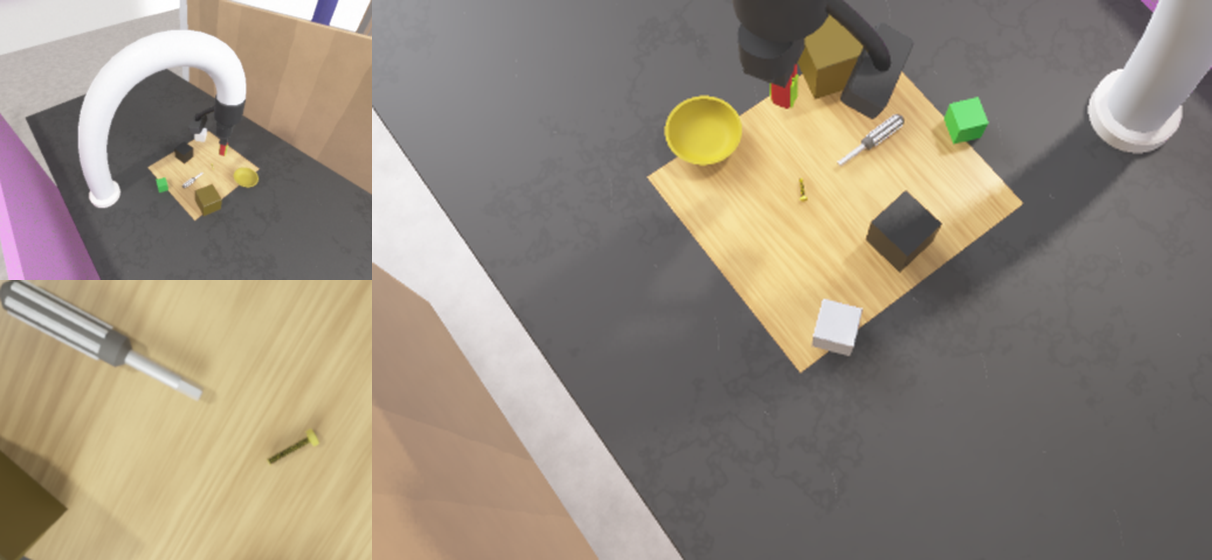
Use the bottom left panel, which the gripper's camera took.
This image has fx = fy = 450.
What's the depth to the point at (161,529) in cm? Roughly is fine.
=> 21
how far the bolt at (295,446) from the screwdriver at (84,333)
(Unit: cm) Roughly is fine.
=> 10
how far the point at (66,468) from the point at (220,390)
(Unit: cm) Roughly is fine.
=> 8
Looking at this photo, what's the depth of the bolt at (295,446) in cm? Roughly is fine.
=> 19
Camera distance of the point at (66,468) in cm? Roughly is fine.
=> 21
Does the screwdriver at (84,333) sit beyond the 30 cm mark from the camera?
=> no
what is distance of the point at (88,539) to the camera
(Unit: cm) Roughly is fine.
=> 21
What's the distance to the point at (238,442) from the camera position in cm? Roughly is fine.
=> 20
